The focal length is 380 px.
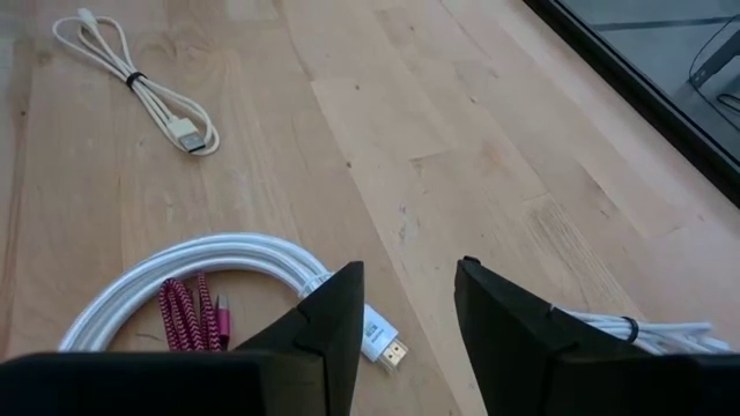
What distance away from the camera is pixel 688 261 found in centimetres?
26.6

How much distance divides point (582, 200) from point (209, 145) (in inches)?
10.79

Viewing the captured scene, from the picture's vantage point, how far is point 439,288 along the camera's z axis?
0.221 meters

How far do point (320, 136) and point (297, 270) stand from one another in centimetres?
11.8

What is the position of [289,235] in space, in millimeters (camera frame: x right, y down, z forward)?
(-49, 14, 224)

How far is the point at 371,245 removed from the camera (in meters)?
0.230

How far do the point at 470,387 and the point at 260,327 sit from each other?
0.369 ft

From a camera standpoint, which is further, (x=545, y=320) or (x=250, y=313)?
(x=250, y=313)

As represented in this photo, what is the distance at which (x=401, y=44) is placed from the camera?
1.174 ft

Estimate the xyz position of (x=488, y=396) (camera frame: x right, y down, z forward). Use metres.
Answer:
(0.026, 0.041, 0.083)

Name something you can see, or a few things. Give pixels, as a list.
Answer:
- white cable coil [198, 251]
- pink braided cable [185, 314]

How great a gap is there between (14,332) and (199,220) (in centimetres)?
9.5

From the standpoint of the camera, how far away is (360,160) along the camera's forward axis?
0.267 metres

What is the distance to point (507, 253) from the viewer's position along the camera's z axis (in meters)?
0.243

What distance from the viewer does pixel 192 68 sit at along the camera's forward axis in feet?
0.954

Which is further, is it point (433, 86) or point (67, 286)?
point (433, 86)

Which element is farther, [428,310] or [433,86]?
[433,86]

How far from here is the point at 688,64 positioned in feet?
7.645
